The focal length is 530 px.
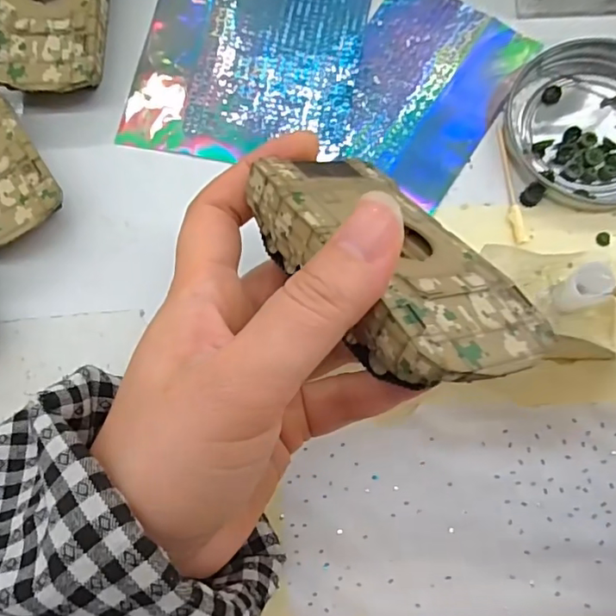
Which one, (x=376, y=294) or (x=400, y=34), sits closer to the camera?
(x=376, y=294)

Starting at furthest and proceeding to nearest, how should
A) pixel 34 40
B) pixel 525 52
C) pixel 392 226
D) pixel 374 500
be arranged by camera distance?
pixel 525 52 > pixel 34 40 > pixel 374 500 > pixel 392 226

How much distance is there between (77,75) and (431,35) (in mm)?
168

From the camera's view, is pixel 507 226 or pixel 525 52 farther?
pixel 525 52

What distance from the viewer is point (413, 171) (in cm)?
26.5

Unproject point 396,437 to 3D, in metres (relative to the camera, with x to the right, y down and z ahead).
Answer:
(0.037, 0.056, 0.224)

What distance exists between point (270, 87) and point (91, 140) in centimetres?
8.9

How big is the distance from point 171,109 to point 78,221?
0.07 meters

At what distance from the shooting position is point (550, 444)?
22.7 centimetres

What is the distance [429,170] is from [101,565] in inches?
8.73

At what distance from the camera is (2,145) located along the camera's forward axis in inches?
9.11

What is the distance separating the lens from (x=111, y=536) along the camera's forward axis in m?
0.11

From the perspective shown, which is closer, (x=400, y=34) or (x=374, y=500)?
(x=374, y=500)

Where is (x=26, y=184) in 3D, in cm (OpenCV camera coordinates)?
(-12.2, -5.2, 22.8)

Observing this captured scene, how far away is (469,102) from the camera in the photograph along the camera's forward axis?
0.904 feet

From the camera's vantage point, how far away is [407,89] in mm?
277

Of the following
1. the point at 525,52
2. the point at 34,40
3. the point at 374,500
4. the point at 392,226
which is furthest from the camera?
the point at 525,52

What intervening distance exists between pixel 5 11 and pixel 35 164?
0.08 metres

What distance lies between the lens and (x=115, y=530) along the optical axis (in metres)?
0.11

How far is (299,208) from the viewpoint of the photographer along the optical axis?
0.16 metres

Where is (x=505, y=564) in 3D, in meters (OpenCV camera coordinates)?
(0.079, 0.105, 0.209)

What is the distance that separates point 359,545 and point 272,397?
11.9cm

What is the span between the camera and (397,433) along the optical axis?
22.4 centimetres
